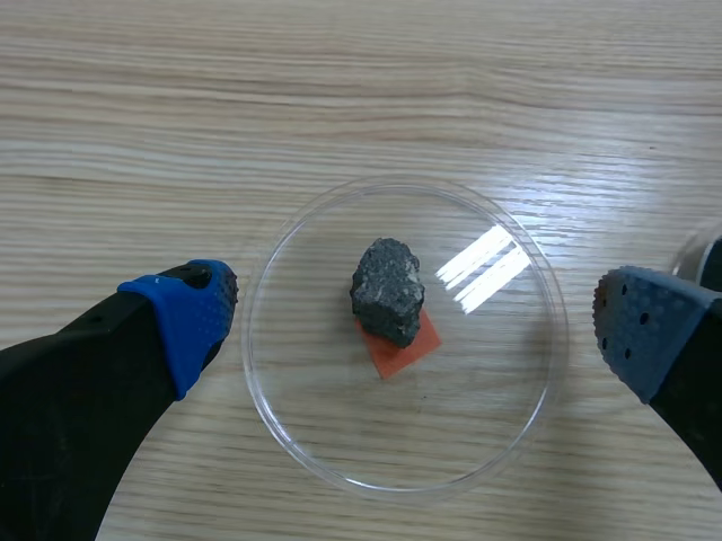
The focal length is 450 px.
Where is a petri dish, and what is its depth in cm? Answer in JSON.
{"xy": [420, 434], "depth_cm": 13.0}
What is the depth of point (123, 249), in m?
0.143
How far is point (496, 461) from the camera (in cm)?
12.8
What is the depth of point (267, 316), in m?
0.138
